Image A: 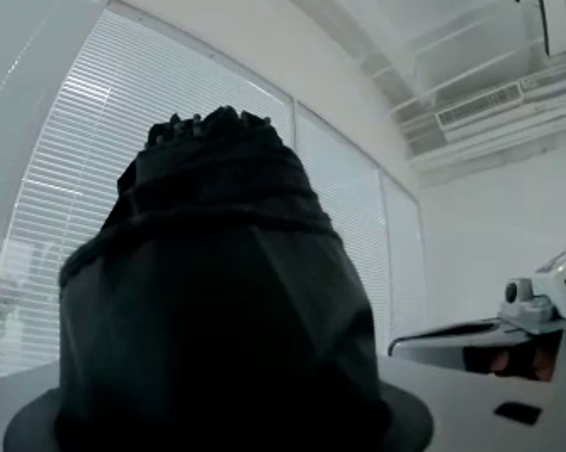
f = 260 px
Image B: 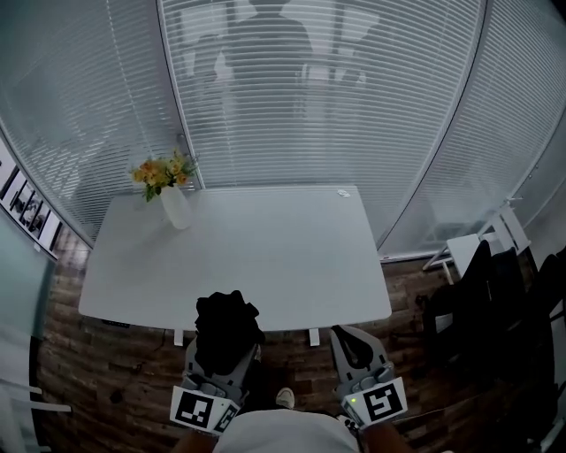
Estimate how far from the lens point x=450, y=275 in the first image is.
9.4 ft
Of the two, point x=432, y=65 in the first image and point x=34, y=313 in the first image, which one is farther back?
Point x=432, y=65 in the first image
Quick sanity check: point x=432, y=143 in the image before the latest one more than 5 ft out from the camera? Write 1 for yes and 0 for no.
1
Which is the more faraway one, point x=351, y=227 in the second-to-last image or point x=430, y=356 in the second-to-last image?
Point x=351, y=227 in the second-to-last image
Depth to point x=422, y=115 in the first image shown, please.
9.8 ft
